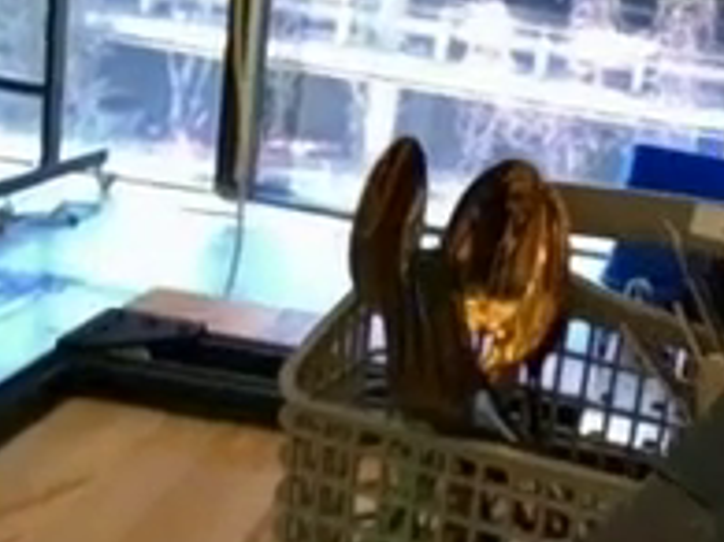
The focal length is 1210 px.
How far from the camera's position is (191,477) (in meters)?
0.654

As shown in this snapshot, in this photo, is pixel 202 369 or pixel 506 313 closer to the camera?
pixel 506 313

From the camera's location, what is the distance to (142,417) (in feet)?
2.341

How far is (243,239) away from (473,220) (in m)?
2.787

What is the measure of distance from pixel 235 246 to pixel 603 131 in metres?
0.959

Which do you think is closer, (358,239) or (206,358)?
(358,239)

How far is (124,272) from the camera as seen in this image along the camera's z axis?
2.964 meters

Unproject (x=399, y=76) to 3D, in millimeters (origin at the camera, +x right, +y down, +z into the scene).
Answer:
(106, -508, 3199)

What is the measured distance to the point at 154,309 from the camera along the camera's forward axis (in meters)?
0.851

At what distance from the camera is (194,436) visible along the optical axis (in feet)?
2.290

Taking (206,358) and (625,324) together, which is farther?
(206,358)

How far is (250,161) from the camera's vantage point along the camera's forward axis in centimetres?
338.7

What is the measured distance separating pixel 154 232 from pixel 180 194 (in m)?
0.290

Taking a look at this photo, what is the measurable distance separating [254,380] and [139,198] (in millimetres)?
2785

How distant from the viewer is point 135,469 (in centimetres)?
66.1

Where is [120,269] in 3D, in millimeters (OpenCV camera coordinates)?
(-513, -11, 2962)

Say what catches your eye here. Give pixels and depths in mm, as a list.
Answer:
- caddy [428, 491]: 425 mm

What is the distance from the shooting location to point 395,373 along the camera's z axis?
0.432m
